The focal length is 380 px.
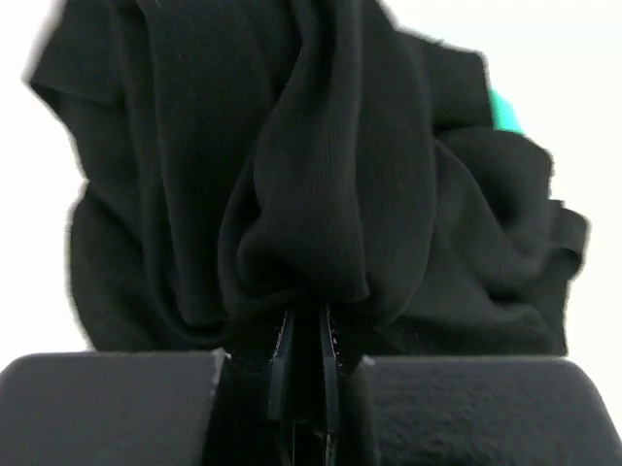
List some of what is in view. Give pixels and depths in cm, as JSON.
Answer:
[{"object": "bunched black garment", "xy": [321, 175], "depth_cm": 9.5}]

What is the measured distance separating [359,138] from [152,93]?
0.229 feet

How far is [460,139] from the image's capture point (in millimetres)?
146

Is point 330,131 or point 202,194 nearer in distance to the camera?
point 330,131

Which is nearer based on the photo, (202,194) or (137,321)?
(202,194)

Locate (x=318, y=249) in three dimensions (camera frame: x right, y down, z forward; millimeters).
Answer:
(1, 2, 95)

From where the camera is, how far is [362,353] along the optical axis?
0.08 m

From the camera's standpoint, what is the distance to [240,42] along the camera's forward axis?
114mm

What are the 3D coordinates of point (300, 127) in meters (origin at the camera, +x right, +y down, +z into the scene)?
(-0.003, -0.030, 0.102)

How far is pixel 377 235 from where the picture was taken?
102mm

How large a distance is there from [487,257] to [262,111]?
0.09 meters

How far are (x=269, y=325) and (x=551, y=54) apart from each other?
277 millimetres

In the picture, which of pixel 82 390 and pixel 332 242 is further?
pixel 332 242

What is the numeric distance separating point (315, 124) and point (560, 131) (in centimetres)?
24.6

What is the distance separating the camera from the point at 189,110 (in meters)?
0.12

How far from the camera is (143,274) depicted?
139mm

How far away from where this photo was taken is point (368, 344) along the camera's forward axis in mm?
82

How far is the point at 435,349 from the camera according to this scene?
0.13m
